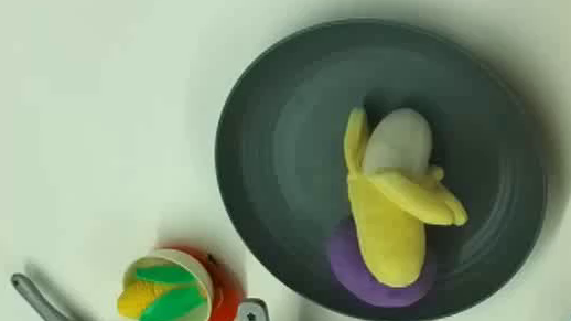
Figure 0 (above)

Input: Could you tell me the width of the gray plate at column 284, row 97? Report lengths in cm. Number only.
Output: 26.0
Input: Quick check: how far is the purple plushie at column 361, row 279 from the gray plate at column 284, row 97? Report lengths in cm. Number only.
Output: 15.0
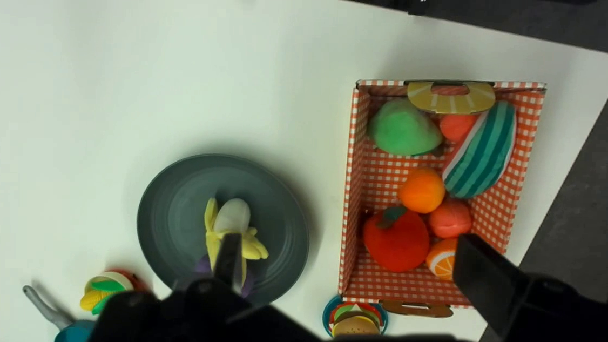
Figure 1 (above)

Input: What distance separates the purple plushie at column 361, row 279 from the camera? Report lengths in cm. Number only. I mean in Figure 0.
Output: 61.2
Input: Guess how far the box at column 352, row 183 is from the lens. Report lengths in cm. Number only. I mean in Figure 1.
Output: 45.4
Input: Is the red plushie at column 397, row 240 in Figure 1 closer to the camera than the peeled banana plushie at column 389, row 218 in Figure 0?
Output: yes
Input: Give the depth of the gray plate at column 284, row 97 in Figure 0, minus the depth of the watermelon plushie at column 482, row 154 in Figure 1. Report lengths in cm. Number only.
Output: 20.5
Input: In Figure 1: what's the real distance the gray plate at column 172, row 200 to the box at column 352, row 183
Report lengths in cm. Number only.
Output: 27.8
